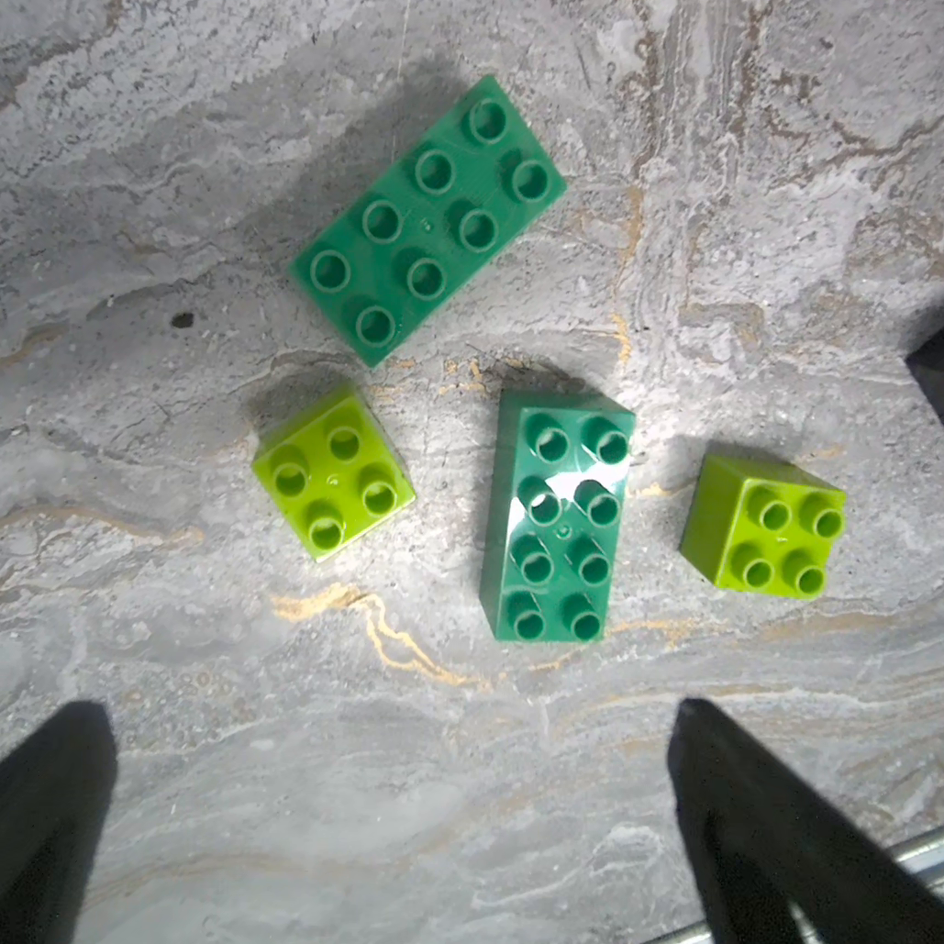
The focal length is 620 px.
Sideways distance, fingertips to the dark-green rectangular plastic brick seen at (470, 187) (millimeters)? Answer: right: 17 millimeters
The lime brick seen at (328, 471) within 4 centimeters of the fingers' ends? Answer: no
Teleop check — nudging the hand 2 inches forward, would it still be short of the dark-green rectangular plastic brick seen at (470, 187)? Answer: yes
